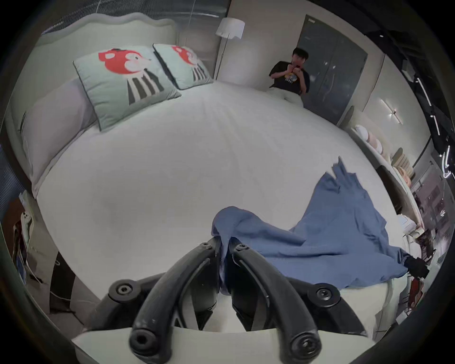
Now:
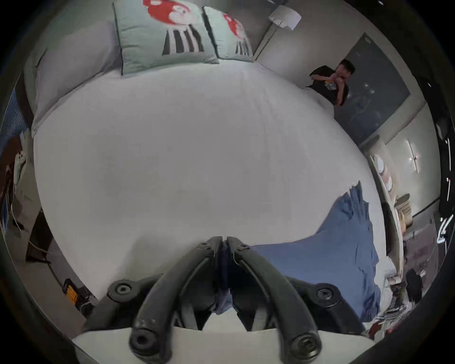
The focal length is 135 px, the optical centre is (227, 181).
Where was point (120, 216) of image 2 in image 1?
[127, 244]
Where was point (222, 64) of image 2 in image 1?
[184, 94]
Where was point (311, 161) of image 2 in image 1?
[281, 155]
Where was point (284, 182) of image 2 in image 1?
[257, 182]
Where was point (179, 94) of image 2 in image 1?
[151, 135]
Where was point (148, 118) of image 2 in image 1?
[131, 162]
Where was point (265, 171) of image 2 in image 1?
[237, 178]
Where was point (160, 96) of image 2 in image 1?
[136, 141]
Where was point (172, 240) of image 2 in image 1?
[171, 252]
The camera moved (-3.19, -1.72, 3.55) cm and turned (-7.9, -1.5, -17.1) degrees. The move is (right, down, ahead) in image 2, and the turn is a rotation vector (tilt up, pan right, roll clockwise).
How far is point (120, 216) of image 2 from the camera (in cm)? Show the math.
In image 1: (127, 244)
Lens distortion: too large to triangulate
Estimated depth: about 12.0 cm
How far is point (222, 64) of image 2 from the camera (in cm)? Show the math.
In image 1: (184, 94)
Lens distortion: too large to triangulate
Estimated depth: about 47.2 cm
